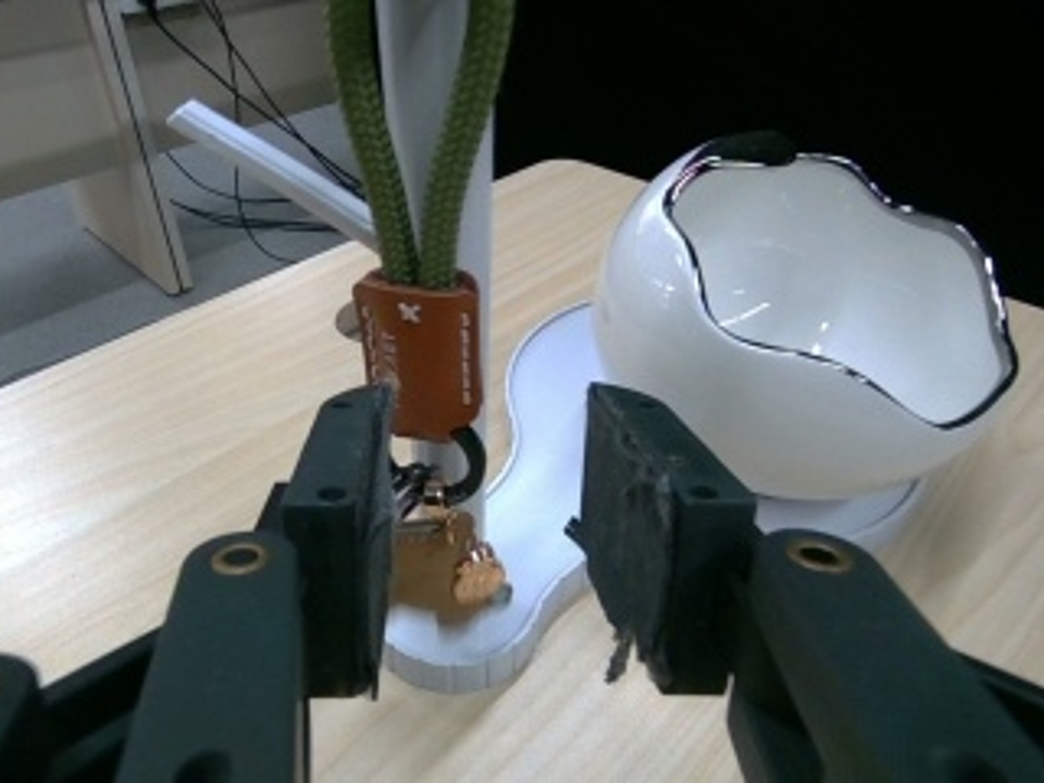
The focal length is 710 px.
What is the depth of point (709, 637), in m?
0.077
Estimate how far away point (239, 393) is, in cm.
33.4
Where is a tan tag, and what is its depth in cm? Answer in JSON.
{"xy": [422, 344], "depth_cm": 14.2}
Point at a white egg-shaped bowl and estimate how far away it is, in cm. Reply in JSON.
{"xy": [800, 318], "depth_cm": 28.3}
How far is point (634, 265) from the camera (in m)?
0.229
